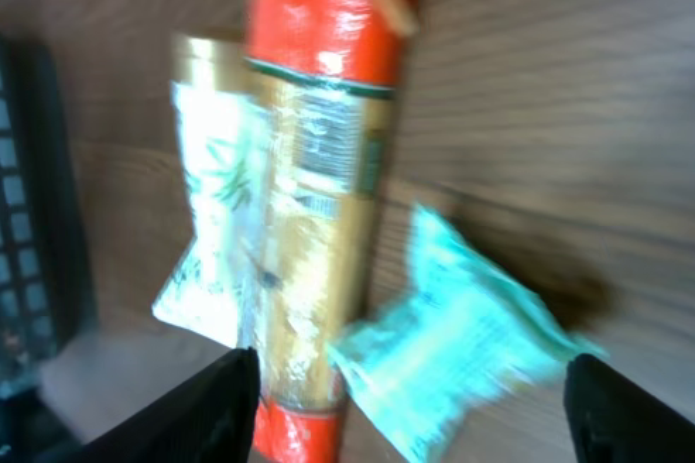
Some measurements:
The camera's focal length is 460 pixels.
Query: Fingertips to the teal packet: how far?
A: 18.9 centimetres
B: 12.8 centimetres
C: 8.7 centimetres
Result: C: 8.7 centimetres
